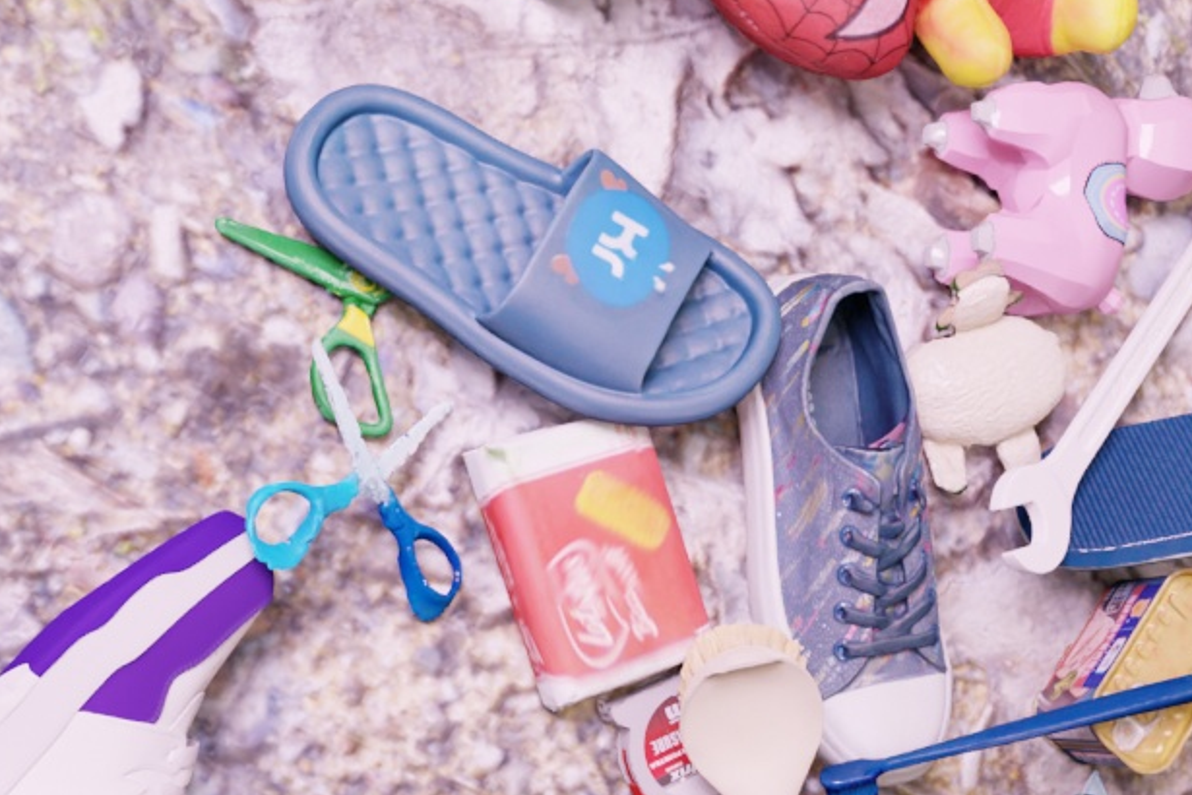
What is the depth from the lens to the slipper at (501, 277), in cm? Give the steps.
Edges: (323, 98), (742, 396)
Physical size parallel to the image plane ~ 21.0 cm
Size in pixels = sqrt((742 - 323)**2 + (396 - 98)**2) = 514 px
Focal length ~ 1780 px
Depth = focal length * physical size / size in pixels = 1780 * 21.0 / 514 = 72.7 cm
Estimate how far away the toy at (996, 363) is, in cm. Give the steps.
Edges: (962, 272), (962, 491)
Physical size parallel to the image plane ~ 10.2 cm
Size in pixels = 491 - 272 = 219 px
Depth = focal length * physical size / size in pixels = 1780 * 10.2 / 219 = 82.9 cm
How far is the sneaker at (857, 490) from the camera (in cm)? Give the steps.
Edges: (805, 277), (864, 758)
Physical size parallel to the image plane ~ 21.3 cm
Size in pixels = sqrt((864 - 805)**2 + (758 - 277)**2) = 485 px
Depth = focal length * physical size / size in pixels = 1780 * 21.3 / 485 = 78.2 cm
